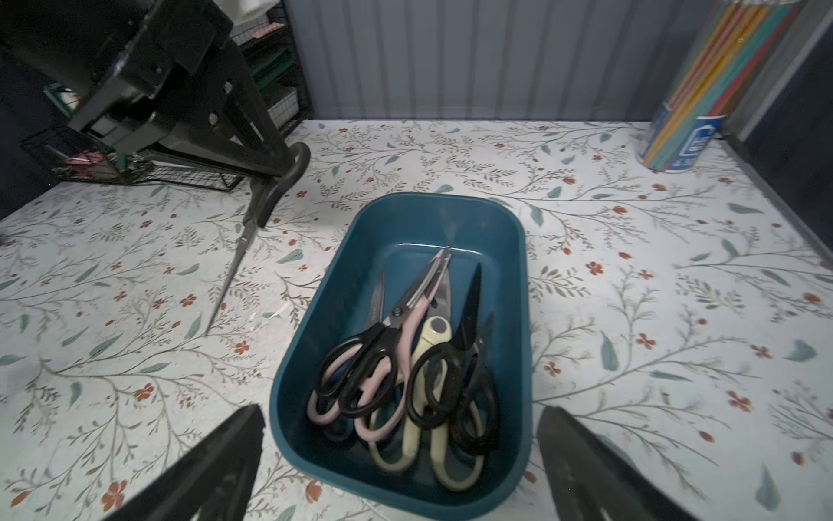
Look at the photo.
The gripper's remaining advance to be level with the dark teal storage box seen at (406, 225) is 25.6 centimetres.
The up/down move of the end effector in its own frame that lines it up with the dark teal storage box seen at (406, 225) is 3.4 centimetres down.
